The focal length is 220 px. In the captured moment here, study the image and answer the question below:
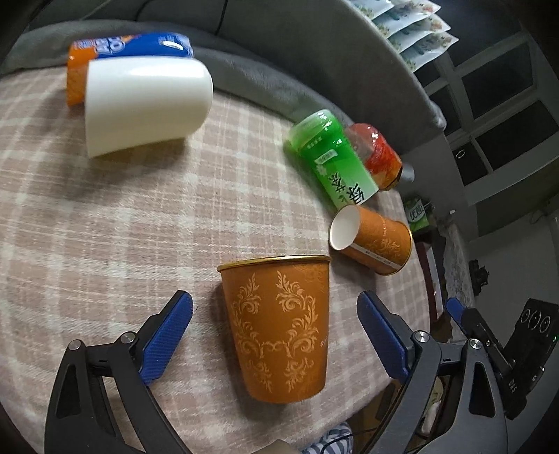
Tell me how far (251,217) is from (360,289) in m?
0.157

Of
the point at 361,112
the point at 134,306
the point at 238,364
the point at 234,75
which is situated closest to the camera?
the point at 134,306

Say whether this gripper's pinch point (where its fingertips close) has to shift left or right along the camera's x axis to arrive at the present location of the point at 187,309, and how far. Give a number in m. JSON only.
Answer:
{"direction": "left", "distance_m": 0.050}

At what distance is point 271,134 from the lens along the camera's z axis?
248mm

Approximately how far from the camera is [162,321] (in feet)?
0.269

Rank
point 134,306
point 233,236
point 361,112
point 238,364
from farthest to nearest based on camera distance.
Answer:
point 361,112
point 233,236
point 238,364
point 134,306

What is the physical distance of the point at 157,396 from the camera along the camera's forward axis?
9.0 centimetres

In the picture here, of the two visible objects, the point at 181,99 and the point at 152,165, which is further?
the point at 152,165

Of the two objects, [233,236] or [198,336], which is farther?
[233,236]

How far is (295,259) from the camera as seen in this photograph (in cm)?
10.5

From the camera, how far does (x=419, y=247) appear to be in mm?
670

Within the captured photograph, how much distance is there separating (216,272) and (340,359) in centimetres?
15.3

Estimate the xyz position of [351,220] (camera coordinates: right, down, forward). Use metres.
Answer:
(0.078, -0.012, 0.212)

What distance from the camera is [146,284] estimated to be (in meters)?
0.118

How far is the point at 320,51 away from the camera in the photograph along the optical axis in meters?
0.217

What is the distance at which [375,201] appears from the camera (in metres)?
0.357

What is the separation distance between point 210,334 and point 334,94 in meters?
0.367

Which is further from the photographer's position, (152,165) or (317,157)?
(317,157)

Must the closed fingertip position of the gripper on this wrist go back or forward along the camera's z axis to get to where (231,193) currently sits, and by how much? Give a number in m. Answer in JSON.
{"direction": "forward", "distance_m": 0.053}

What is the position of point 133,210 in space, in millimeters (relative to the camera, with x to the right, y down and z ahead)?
(-101, -16, 128)

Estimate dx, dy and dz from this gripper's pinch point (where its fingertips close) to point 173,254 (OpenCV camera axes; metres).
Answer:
(-0.071, -0.020, 0.006)

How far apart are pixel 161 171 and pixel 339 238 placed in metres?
0.184

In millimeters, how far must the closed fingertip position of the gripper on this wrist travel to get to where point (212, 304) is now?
48

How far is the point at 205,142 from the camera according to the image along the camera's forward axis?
0.186 meters

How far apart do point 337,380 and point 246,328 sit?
0.145 m

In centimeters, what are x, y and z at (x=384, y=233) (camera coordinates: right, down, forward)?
(11.4, 0.1, 20.6)

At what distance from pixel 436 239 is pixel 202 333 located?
113.0cm
